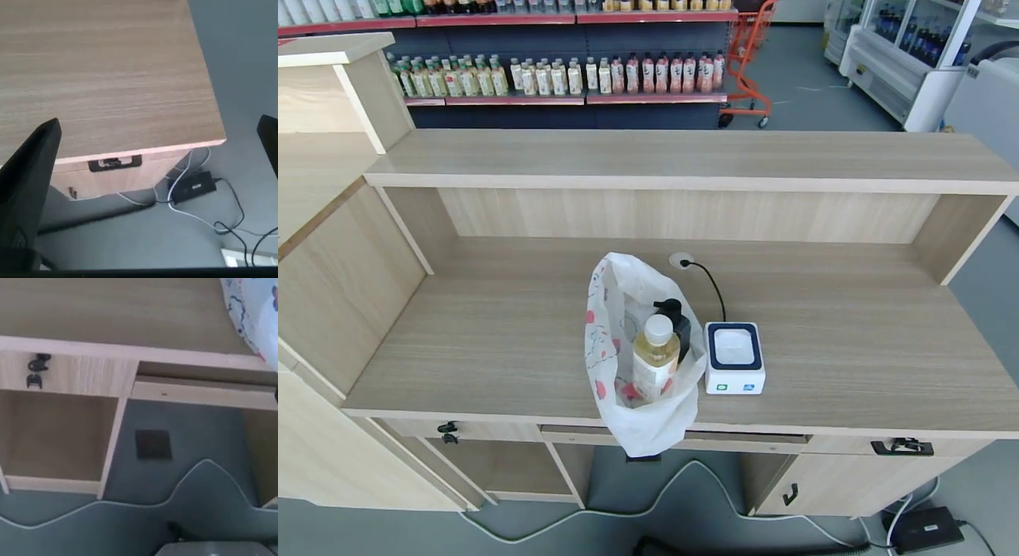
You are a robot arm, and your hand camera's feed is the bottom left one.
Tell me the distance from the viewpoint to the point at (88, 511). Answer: 104.6cm
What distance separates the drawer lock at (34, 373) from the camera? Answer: 53.0cm
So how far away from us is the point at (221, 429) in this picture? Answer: 126.0cm
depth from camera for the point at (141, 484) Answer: 111.5cm
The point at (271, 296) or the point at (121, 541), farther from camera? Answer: the point at (121, 541)
